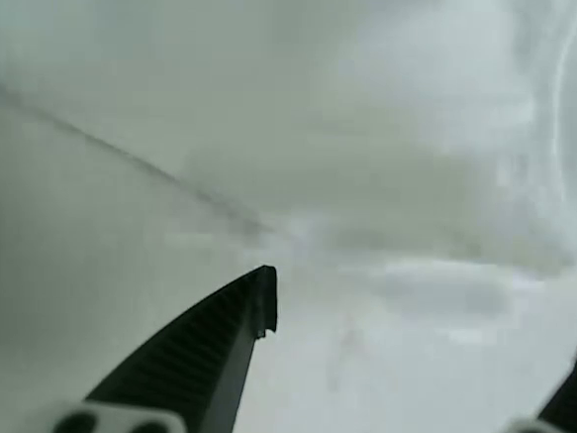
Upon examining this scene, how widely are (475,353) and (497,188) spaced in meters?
0.05

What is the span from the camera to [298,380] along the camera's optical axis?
0.480 ft

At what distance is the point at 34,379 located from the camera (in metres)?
0.15

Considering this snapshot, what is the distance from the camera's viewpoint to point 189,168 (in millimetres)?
127

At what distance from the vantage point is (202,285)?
0.14m

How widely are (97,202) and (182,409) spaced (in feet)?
0.24

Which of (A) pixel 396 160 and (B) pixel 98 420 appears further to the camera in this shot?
(A) pixel 396 160

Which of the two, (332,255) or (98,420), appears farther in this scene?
(332,255)

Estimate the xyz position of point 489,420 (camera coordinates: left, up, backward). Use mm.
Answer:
(-68, -69, -149)

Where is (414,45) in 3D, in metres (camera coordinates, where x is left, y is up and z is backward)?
(-0.033, 0.045, -0.118)

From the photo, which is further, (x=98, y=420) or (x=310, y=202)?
(x=310, y=202)

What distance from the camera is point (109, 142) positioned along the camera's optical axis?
0.13 meters

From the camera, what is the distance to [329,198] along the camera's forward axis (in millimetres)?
128

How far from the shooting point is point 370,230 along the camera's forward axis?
0.430 ft

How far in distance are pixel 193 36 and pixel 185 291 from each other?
74 millimetres

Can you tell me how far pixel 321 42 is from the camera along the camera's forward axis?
0.385 feet

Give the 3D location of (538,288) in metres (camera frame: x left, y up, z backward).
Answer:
(-0.077, -0.022, -0.135)

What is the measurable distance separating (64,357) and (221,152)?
85 millimetres

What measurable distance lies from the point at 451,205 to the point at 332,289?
0.04m

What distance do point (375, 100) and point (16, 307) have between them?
125 mm

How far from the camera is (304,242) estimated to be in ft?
0.44
